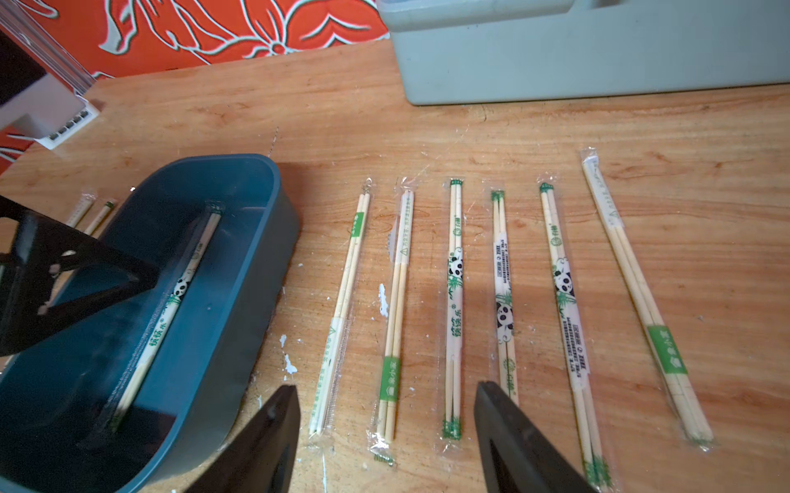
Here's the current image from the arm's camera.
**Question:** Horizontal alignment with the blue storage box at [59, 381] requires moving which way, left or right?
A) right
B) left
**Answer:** B) left

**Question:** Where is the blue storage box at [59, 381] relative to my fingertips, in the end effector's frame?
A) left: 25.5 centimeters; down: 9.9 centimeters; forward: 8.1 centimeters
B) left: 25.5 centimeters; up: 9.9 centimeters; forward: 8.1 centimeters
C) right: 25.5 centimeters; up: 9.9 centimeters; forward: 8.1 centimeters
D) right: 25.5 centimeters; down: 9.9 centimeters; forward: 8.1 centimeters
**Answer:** A) left: 25.5 centimeters; down: 9.9 centimeters; forward: 8.1 centimeters

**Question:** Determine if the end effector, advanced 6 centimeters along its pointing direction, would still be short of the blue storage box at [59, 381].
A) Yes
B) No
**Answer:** A) Yes

